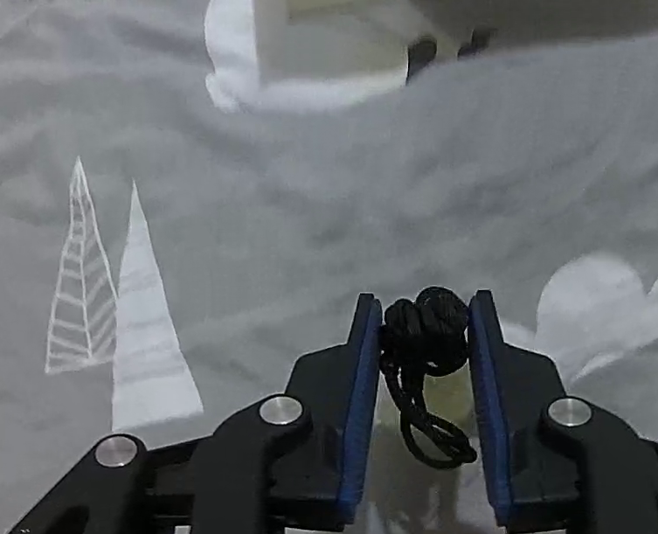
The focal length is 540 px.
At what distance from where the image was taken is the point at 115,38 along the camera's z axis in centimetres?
20.4

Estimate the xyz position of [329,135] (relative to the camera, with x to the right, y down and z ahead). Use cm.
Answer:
(0.0, -4.4, 18.0)

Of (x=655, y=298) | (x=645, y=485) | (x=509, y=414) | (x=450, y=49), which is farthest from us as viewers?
(x=450, y=49)

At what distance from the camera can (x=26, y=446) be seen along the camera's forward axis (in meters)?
0.17

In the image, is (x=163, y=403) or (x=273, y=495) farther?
(x=163, y=403)

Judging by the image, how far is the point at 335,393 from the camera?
0.293 feet

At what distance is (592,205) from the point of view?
0.16 meters

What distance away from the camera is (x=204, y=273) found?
0.577 feet

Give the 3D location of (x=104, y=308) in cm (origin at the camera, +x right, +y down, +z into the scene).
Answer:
(-7.9, 1.7, 17.8)

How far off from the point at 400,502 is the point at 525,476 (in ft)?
0.30

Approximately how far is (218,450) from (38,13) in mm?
239

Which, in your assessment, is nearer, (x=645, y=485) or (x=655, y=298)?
(x=645, y=485)

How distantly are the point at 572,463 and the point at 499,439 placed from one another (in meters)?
0.01

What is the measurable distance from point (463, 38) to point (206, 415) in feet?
0.52

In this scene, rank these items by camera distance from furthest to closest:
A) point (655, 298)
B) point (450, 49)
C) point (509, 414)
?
point (450, 49) → point (655, 298) → point (509, 414)

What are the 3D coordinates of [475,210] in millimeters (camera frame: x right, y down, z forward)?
(47, -18, 167)

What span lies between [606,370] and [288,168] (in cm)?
12.2

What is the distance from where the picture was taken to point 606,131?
0.543ft

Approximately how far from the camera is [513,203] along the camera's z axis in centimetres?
16.6

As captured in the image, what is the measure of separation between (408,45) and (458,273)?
0.09 m

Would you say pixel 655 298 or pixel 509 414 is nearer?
pixel 509 414

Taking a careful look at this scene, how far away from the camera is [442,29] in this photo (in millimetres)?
183

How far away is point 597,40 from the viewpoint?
173mm
